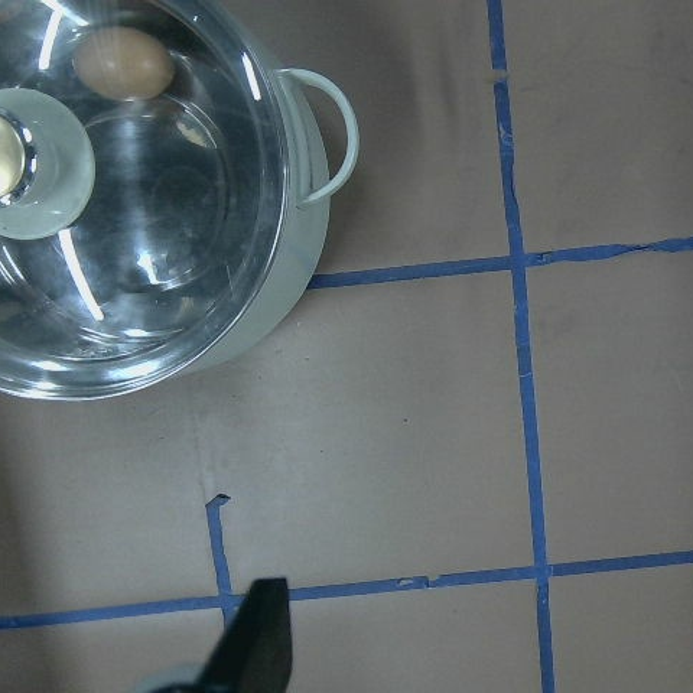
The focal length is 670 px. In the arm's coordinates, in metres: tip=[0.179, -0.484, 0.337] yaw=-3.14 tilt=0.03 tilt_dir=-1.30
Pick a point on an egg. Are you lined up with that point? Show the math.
Egg: pixel (123, 64)
Where the gripper would land: (460, 394)
Gap right in the image ≈ -0.200 m
Gap up in the image ≈ 0.213 m
Image right, in the arm's axes = (cos(yaw), sin(yaw)) = (cos(-3.14), sin(-3.14)) = (-1.000, -0.002)
Image up, in the arm's axes = (-sin(yaw), cos(yaw)) = (0.002, -1.000)
Move = gap right × image right + gap up × image up = -0.200 × (-1.000, -0.002) + 0.213 × (0.002, -1.000) = (0.200, -0.213) m
Goal = tip + move = (0.179, -0.484) + (0.200, -0.213) = (0.379, -0.697) m
Distance to move = √(0.200² + (-0.213)²) = 0.292 m
Lined up (within 0.02 m)? 0.292 ≥ 0.02, so no
